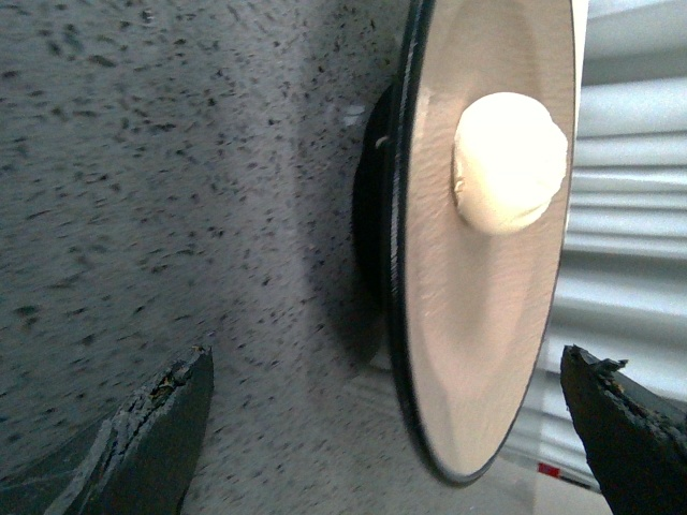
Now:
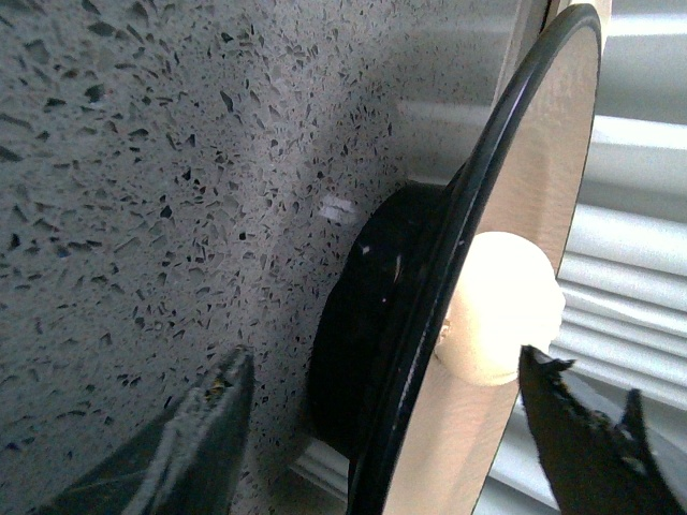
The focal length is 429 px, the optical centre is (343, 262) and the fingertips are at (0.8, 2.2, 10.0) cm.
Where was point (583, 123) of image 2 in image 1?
out of view
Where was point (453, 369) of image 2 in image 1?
[479, 223]
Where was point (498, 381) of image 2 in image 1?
[523, 221]
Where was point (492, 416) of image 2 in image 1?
[541, 261]
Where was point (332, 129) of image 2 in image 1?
[320, 28]
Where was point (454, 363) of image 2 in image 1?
[476, 215]
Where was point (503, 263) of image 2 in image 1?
[498, 117]
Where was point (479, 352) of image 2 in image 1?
[493, 197]
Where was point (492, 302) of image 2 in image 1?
[493, 151]
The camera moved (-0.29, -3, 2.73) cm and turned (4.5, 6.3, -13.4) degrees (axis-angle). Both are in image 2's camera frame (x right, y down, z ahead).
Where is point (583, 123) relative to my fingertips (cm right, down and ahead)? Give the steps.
Same point in image 1: out of view, so can't triangulate
Depth by eye ~ 17.8 cm
Right of the camera = (x - centre x) * depth / focal length = (583 - 343) * 17.8 / 429 = 10.0 cm
Down from the camera = (y - centre y) * depth / focal length = (123 - 262) * 17.8 / 429 = -5.8 cm
Offset = (right, down, depth) - fingertips = (10.0, -5.8, 17.8) - (0.8, 2.2, 10.0) = (9.2, -8.0, 7.8) cm
Between the fingers? no
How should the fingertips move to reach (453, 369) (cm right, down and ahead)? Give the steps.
Same point in image 1: (479, 223)
Lens distortion: small
With the camera's turn undone = (479, 223) rotated by (-4.5, -6.3, 13.4) degrees = (430, 283)
Parallax in y = 283 - 369 = -86 px
Pixels from centre = 283 - 262 = 21 px
Depth = (focal length * move down - pixels from centre * move ahead) / parallax = (429 * (-3) - 21 * 2.73) / (-86) = (-1287 - 57.33) / (-86) = -1344.33 / (-86) = 15.6 cm
Right of the camera = (x - centre x) * depth / focal length = (453 - 343) * 15.6 / 429 = 4.0 cm
Down from the camera = (y - centre y) * depth / focal length = (369 - 262) * 15.6 / 429 = 3.9 cm
Offset = (right, down, depth) - fingertips = (4.0, 3.9, 15.6) - (0.8, 2.2, 10.0) = (3.2, 1.7, 5.6) cm
Between the fingers? no
